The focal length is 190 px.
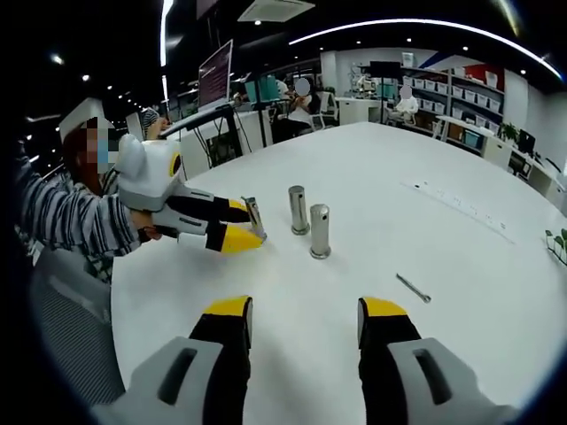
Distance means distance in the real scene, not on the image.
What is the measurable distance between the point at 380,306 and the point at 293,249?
157mm

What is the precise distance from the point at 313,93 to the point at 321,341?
2.653 meters

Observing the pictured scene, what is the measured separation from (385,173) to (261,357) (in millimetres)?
410

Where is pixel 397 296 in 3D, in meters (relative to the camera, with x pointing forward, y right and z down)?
(0.162, 0.107, 0.084)

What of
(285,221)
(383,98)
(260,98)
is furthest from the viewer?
(383,98)

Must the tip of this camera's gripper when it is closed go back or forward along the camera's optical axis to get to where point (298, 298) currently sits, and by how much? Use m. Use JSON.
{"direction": "forward", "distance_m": 0.054}

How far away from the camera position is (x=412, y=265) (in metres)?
0.189

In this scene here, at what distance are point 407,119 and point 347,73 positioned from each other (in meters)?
3.101

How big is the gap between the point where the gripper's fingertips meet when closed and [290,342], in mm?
56

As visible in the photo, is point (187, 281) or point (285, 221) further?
point (285, 221)

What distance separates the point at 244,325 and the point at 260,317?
9.8cm

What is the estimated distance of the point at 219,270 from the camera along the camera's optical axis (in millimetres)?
217

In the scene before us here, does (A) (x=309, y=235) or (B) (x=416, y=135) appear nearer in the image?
(A) (x=309, y=235)

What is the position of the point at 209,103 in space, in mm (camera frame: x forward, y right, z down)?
(584, -338, -448)

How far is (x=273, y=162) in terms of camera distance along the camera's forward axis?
48.6 cm

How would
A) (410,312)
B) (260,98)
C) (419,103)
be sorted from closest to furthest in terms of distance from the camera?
(410,312) < (260,98) < (419,103)

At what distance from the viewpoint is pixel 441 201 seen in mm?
279

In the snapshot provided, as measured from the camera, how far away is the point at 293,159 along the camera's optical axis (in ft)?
1.588

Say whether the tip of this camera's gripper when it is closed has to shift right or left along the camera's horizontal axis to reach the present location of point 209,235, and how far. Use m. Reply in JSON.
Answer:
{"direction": "left", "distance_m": 0.095}

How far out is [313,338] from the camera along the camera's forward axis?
0.143 meters

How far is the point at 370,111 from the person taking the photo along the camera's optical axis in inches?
116.72

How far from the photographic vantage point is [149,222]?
0.512ft

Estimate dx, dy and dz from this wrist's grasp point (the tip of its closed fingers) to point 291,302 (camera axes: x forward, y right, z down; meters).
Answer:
(0.051, -0.007, 0.026)

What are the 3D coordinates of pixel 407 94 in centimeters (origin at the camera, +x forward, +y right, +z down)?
(281.3, 238.2, -260.2)

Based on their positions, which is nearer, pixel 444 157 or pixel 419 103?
pixel 444 157

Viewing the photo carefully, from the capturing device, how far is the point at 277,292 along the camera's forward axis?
0.188 meters

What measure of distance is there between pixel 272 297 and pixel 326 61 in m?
6.652
